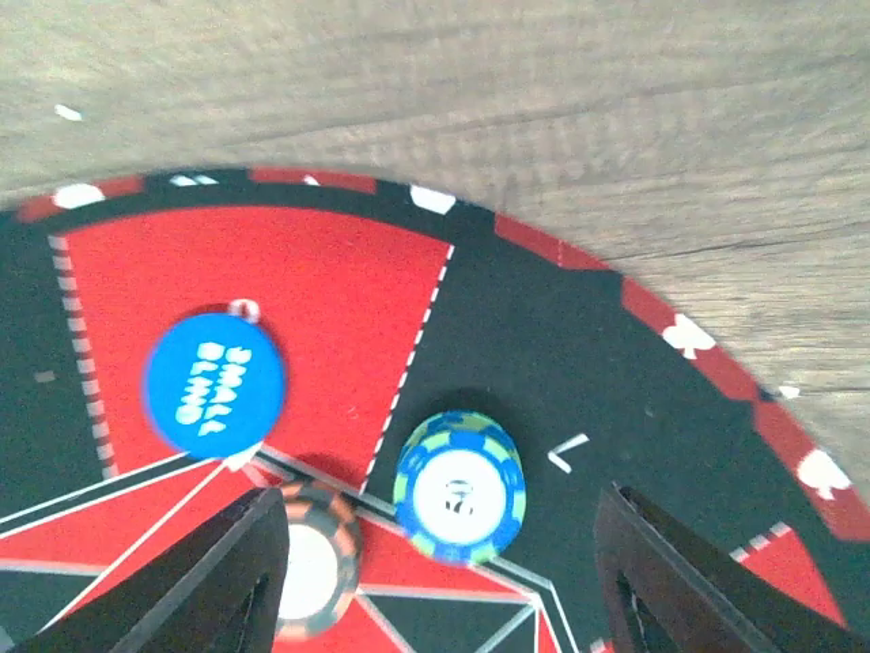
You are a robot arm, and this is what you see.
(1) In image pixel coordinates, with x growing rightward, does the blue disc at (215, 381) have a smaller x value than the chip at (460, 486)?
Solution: Yes
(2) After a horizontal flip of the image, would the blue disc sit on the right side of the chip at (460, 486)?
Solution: Yes
